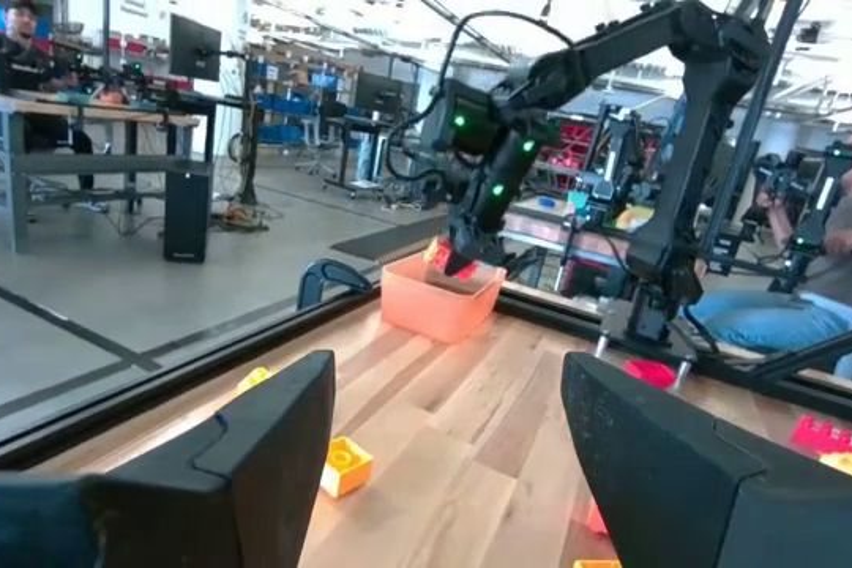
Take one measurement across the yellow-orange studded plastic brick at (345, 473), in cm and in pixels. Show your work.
Real size ≈ 3.8 cm
Opposite edges: (341, 495), (353, 443)
Size in the image = √((353 − 341)² + (495 − 443)²) = 53 px
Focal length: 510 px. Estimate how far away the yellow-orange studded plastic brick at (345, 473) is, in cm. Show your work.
Depth = focal length × real size ÷ size in the image = 510 × 3.8 ÷ 53 = 36.6 cm
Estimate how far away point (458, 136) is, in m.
0.533
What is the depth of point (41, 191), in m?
3.250
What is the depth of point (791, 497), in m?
0.053
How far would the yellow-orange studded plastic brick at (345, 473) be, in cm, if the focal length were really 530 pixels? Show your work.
Depth = focal length × real size ÷ size in the image = 530 × 3.8 ÷ 53 = 38.0 cm
